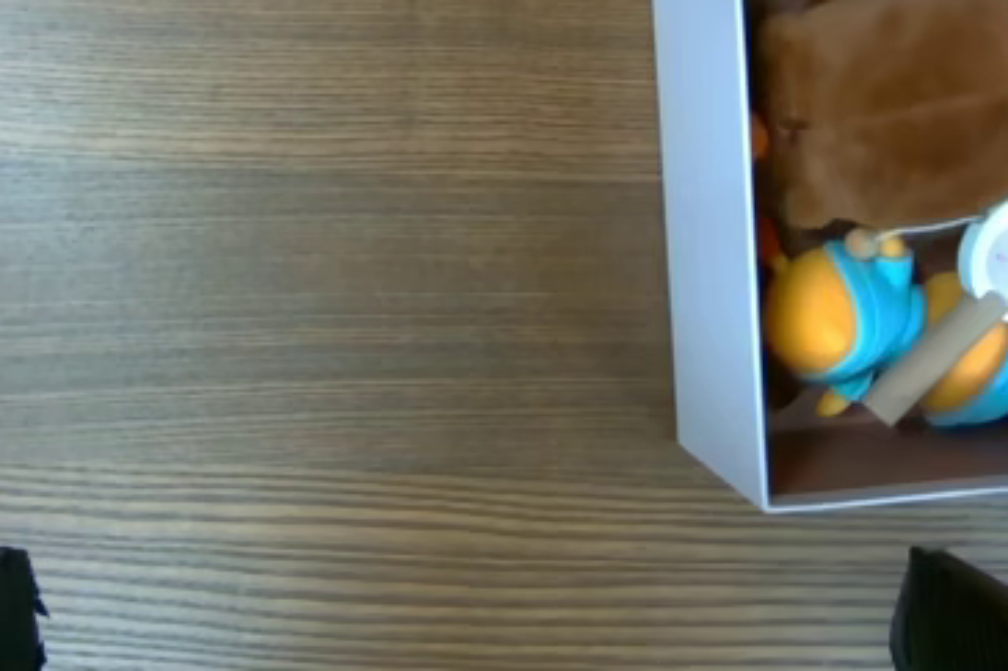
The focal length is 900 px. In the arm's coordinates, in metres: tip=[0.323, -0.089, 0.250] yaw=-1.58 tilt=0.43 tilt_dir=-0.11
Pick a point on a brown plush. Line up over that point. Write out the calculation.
Brown plush: at (907, 70)
Spot straight below the gripper: (438, 340)
Offset right in the picture ≈ 0.148 m
Offset up in the picture ≈ 0.095 m
Picture right, in the arm's axes = (cos(yaw), sin(yaw)) = (cos(-1.58), sin(-1.58)) = (-0.009, -1.000)
Picture up, in the arm's axes = (-sin(yaw), cos(yaw)) = (1.000, -0.009)
Move = offset right * picture right + offset up * picture up = 0.148 * (-0.009, -1.000) + 0.095 * (1.000, -0.009) = (0.094, -0.149) m
Target = tip + move = (0.323, -0.089) + (0.094, -0.149) = (0.417, -0.238) m
Distance to move = sqrt(0.094^2 + (-0.149)^2) = 0.176 m
Lined up to begin with (within 0.02 m)? 0.176 >= 0.02, so no
